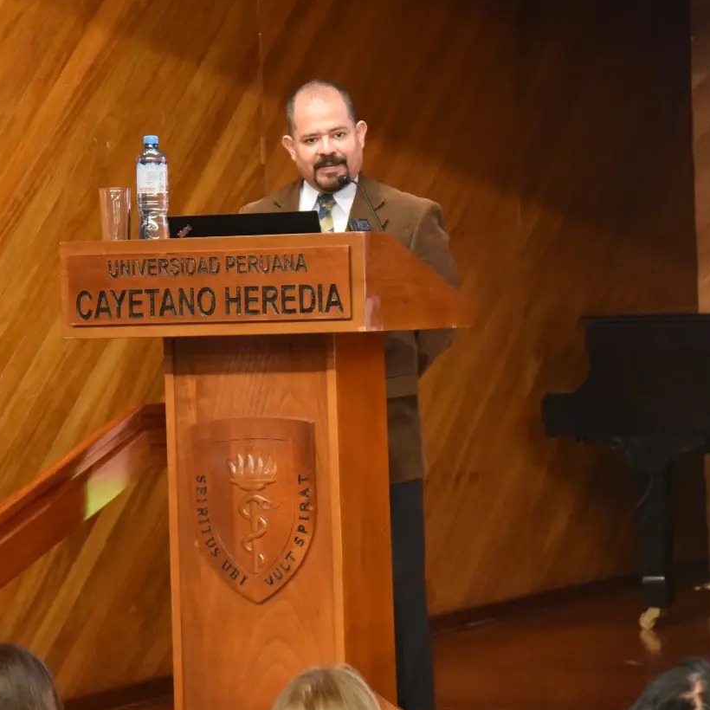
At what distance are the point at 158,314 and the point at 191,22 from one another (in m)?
3.81

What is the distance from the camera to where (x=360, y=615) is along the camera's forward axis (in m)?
6.62

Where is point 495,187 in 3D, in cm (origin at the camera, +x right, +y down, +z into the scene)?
(54, -64, 1236)

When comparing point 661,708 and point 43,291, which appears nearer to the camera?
point 661,708

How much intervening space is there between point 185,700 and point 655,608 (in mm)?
4977

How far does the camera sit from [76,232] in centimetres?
963

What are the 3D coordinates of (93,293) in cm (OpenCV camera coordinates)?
(-54, -13, 665)

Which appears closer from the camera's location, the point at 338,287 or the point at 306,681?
the point at 306,681

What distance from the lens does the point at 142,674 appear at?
32.9ft

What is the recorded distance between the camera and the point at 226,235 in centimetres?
654

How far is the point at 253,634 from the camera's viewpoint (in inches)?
260

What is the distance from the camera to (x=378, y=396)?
6.81 metres

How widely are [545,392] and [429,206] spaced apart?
558 cm

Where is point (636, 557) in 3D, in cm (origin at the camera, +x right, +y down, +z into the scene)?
(120, 86, 1367)

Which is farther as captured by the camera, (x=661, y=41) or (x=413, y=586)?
(x=661, y=41)

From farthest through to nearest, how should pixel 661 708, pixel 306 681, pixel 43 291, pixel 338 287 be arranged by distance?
pixel 43 291
pixel 338 287
pixel 306 681
pixel 661 708

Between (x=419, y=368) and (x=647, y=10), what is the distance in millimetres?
6444

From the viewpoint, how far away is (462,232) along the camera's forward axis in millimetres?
12041

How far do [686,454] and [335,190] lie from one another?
5.83m

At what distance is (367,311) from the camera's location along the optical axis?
20.5ft

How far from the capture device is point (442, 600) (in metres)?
11.9

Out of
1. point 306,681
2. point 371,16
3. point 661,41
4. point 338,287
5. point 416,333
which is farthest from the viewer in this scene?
point 661,41

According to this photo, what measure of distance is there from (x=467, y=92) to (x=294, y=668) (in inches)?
231
